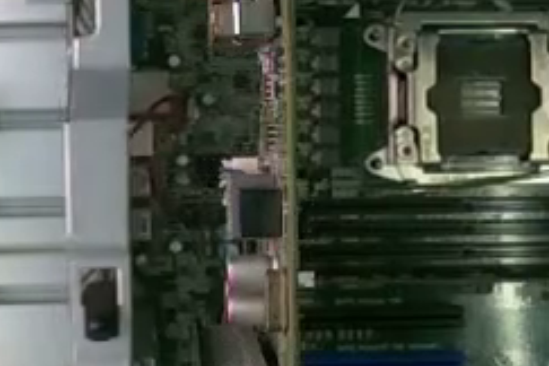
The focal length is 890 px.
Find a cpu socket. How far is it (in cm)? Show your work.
Location: (480, 82)
Opposite edges: (478, 14), (478, 184)
Span in the image = 184 − 14 = 170 px
True span ≈ 7.5 cm
Distance from the camera = focal length × true span / span in the image = 890 × 7.5 / 170 = 39.3 cm
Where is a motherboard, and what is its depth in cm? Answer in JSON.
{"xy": [534, 100], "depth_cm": 39.3}
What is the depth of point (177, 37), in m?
0.39
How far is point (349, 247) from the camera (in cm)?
39.3
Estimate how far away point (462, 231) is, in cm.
39.5
